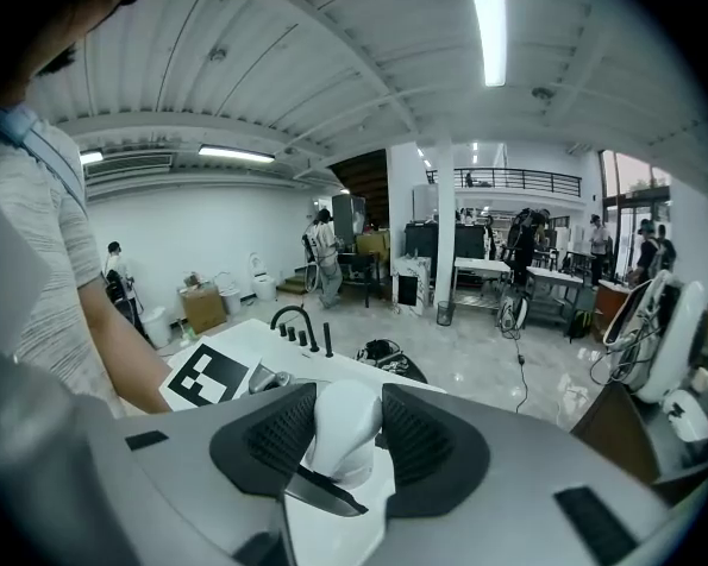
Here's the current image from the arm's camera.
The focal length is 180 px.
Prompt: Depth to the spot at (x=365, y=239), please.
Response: Approx. 320.6 cm.

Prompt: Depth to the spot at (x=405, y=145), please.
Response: Approx. 311.8 cm.

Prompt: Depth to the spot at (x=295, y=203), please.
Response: Approx. 445.6 cm.

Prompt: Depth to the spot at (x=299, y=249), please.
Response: Approx. 474.8 cm.

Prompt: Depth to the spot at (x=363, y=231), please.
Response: Approx. 384.1 cm.

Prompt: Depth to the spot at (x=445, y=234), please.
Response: Approx. 256.9 cm.

